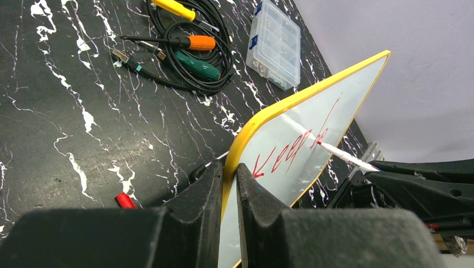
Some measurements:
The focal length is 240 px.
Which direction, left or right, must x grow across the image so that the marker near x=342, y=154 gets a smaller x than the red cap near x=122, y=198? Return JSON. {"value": "left"}
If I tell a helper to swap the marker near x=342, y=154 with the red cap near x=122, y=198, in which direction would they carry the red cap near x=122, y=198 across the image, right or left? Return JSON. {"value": "right"}
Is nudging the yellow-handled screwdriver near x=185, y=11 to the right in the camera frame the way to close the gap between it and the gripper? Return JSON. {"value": "yes"}
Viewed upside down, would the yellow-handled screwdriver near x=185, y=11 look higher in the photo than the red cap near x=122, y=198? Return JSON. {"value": "no"}
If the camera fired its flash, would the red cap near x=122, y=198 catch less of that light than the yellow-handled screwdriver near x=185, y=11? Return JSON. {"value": "no"}
